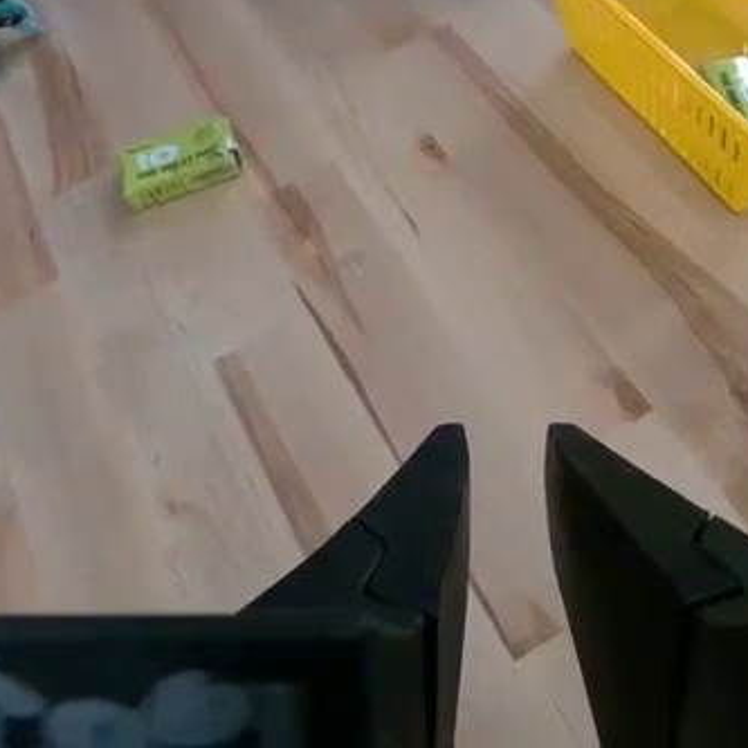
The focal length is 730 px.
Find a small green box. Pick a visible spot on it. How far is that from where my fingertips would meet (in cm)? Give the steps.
Where the fingertips would meet: pixel (523, 467), depth ≈ 10.9 cm
Small green box: pixel (174, 165), depth ≈ 32.7 cm
Forward = object depth - fingertip depth = 32.7 - 10.9 = 21.8 cm
Right of the fingertips ≈ -13.6 cm
Down from the fingertips ≈ -9.8 cm
Total distance = √(forward² + right² + down²) = √(21.8² + (-13.6)² + (-9.8)²) = 27.5 cm
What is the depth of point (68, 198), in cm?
34.3
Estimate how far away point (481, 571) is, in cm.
24.1
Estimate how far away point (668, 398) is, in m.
0.262
